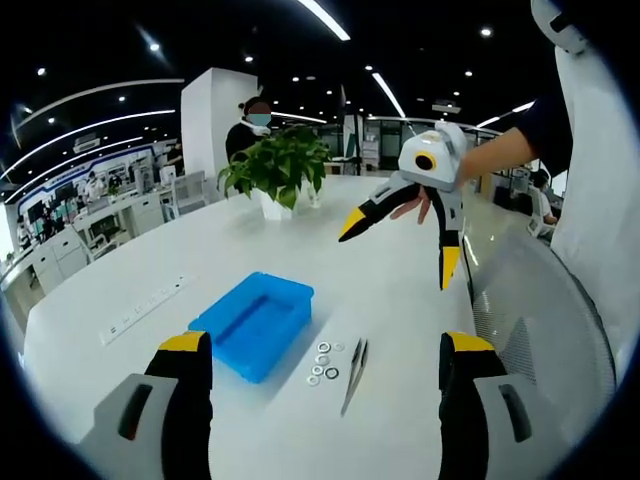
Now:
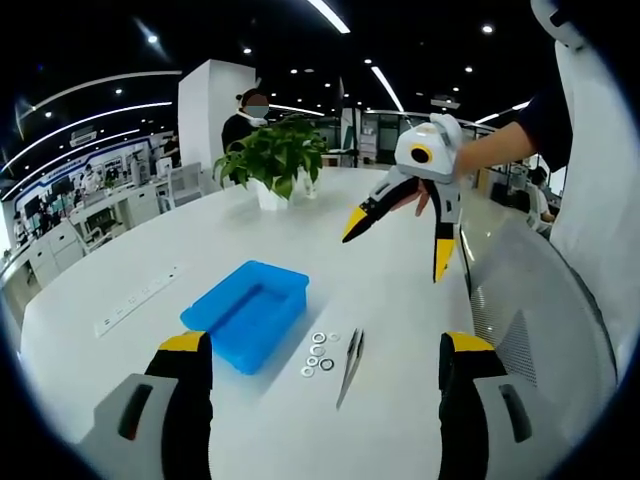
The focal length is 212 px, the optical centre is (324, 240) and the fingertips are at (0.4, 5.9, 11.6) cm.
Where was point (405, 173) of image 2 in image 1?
[407, 179]
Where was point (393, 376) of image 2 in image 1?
[396, 383]
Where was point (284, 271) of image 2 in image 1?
[289, 282]
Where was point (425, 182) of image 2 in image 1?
[427, 189]
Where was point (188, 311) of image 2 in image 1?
[195, 322]
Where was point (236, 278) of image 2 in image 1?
[242, 289]
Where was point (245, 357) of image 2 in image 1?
[252, 366]
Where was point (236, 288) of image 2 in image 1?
[242, 299]
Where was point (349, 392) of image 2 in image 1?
[353, 399]
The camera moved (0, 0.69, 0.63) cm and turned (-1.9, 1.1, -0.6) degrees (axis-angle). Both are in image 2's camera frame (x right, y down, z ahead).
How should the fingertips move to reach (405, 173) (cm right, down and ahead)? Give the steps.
Match in image 1: (407, 179)
Lens distortion: small
Without the rotation = (407, 179) rotated by (1.9, -1.1, 0.6) degrees = (404, 173)
Shift in x = 404 - 405 = -1 px, too small to triangulate
Depth by eye ≈ 26.2 cm
Right of the camera ≈ 11.0 cm
Down from the camera ≈ -9.1 cm
Offset = (right, down, depth) - fingertips = (11.0, -9.1, 26.2) - (0.4, 5.9, 11.6) = (10.6, -15.0, 14.6) cm
Would closing now pinch that exact spot? no
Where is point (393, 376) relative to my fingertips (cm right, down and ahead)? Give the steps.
Match in image 1: (396, 383)
Lens distortion: too large to triangulate
Depth by eye ≈ 20.8 cm
Right of the camera ≈ 8.4 cm
Down from the camera ≈ 16.4 cm
Offset = (right, down, depth) - fingertips = (8.4, 16.4, 20.8) - (0.4, 5.9, 11.6) = (8.0, 10.5, 9.2) cm
Would closing now pinch that exact spot? no
